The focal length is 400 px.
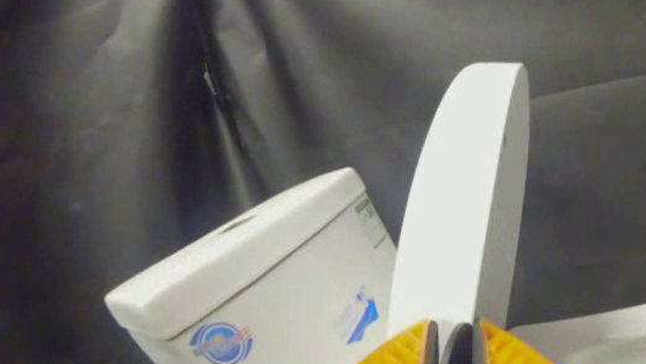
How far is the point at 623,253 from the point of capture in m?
0.455

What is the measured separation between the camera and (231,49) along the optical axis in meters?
0.645

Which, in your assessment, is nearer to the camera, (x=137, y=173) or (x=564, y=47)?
(x=564, y=47)

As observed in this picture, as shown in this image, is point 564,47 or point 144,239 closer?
point 564,47

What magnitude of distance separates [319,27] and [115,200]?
1.529 ft

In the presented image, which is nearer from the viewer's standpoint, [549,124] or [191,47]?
[549,124]

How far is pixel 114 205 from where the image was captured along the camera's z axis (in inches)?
25.13

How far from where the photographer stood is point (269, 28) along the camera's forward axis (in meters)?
0.610

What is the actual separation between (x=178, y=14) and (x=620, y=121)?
0.722 m

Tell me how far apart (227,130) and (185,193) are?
14.1 centimetres

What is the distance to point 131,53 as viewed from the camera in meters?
0.619

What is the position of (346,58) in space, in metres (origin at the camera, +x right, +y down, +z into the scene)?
(0.026, -0.206, 0.567)

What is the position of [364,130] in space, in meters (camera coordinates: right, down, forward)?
(0.060, -0.087, 0.590)

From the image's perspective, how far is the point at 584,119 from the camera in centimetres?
42.9

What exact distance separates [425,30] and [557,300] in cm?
51.6

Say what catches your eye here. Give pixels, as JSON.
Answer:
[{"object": "white tank", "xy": [261, 267]}]

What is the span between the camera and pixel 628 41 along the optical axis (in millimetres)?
365

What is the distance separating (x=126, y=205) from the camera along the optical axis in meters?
0.636
